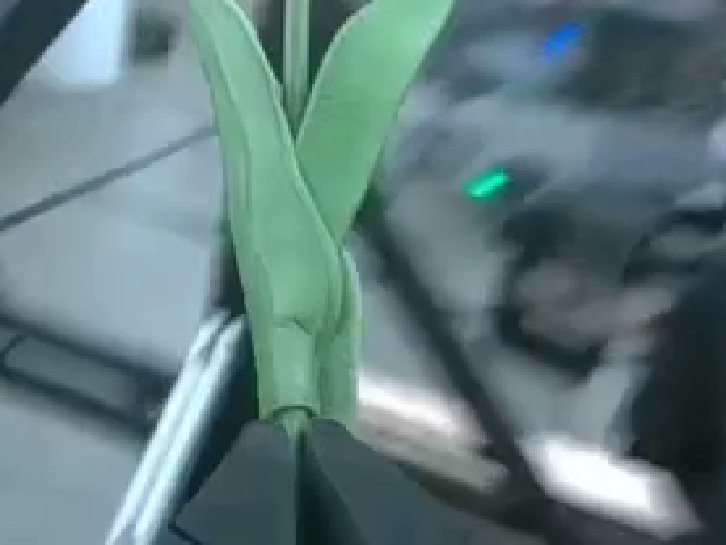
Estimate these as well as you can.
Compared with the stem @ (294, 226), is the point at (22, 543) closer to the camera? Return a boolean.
False
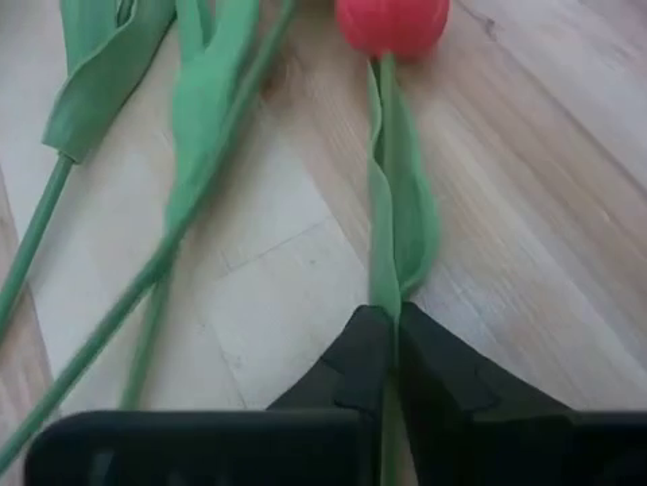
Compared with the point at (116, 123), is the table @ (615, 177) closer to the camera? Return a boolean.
True
